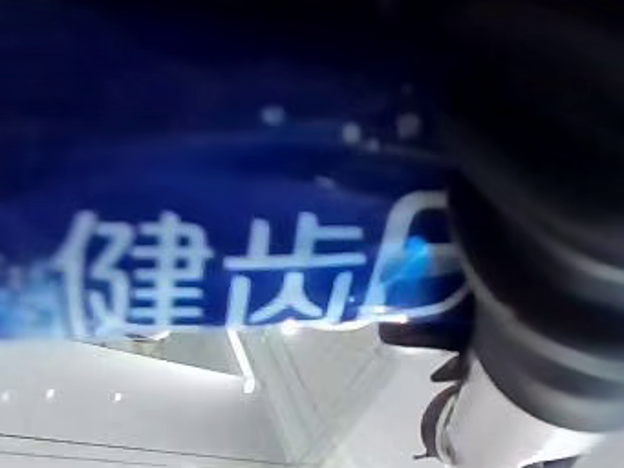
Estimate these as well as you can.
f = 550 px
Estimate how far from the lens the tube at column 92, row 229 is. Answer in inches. 4.9
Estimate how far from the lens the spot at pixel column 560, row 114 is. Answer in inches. 2.9
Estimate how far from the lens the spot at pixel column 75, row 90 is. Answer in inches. 4.6
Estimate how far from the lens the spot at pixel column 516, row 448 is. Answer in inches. 6.1
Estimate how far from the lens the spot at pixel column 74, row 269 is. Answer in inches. 5.1
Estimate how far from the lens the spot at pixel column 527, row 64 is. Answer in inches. 2.8
